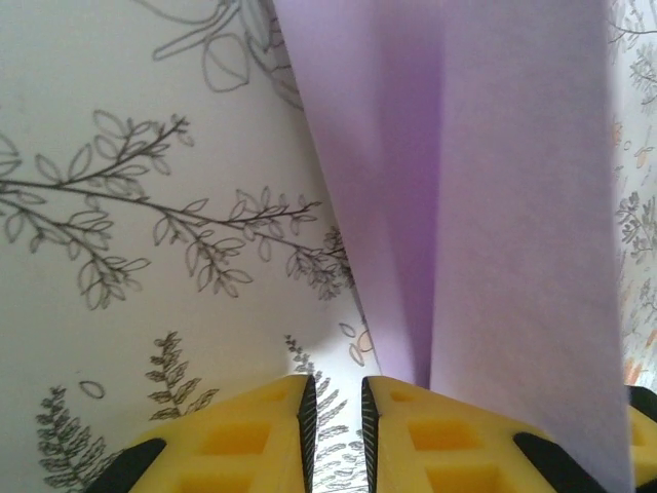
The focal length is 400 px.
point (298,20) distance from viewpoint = 0.07 m
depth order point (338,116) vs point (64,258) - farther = point (338,116)
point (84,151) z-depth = 0.06 m
